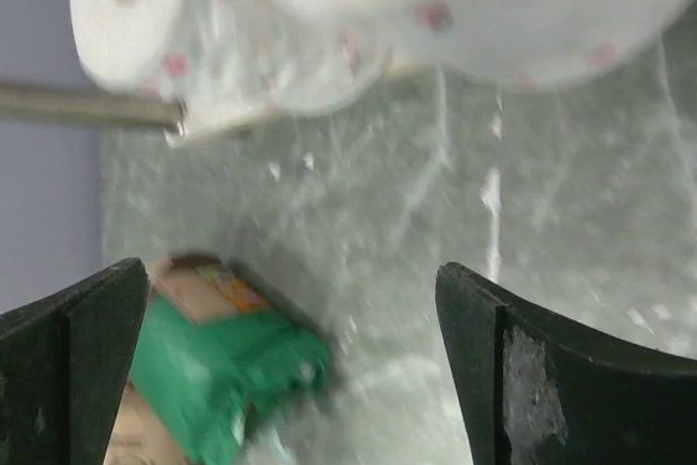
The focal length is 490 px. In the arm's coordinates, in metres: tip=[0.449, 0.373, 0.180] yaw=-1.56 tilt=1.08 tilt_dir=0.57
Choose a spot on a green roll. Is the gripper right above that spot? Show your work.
Green roll: pixel (220, 362)
Where the gripper would land: (516, 234)
Gap right in the picture ~ -0.155 m
Gap up in the picture ~ -0.089 m
Picture right, in the arm's axes = (cos(yaw), sin(yaw)) = (cos(-1.56), sin(-1.56)) = (0.011, -1.000)
Picture up, in the arm's axes = (-sin(yaw), cos(yaw)) = (1.000, 0.011)
Move = gap right * picture right + gap up * picture up = -0.155 * (0.011, -1.000) + (-0.089) * (1.000, 0.011) = (-0.091, 0.154) m
Target = tip + move = (0.449, 0.373) + (-0.091, 0.154) = (0.358, 0.527) m
Distance to move = sqrt((-0.091)**2 + 0.154**2) = 0.179 m
Lined up (within 0.02 m)? 0.179 >= 0.02, so no
